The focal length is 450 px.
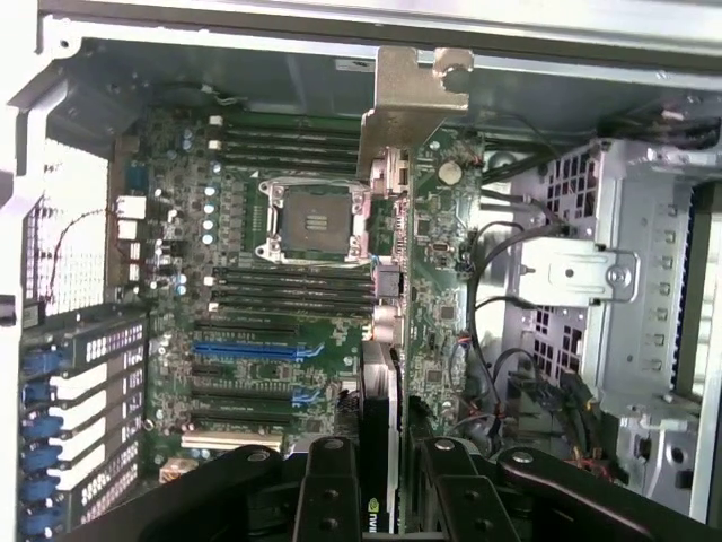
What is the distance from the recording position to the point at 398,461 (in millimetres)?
129

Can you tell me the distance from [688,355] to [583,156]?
0.544 feet

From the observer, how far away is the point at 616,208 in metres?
0.316

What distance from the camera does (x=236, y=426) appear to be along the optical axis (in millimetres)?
397

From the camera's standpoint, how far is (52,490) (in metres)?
0.280

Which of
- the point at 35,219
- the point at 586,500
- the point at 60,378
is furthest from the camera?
the point at 60,378

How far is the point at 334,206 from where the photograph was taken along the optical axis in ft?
1.270

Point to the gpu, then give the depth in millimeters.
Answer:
[382, 453], 129 millimeters

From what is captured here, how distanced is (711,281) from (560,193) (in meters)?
0.127

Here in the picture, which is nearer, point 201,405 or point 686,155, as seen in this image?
point 686,155

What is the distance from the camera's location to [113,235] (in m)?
0.356

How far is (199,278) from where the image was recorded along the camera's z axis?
389 mm

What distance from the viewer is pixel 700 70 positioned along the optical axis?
24.7 centimetres

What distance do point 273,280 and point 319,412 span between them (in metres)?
0.125

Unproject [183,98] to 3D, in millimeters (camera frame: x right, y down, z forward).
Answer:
(-143, -144, 357)

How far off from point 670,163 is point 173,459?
44.4 cm

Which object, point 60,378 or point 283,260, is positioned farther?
point 283,260

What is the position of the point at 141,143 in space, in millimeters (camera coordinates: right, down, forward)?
(-183, -111, 370)
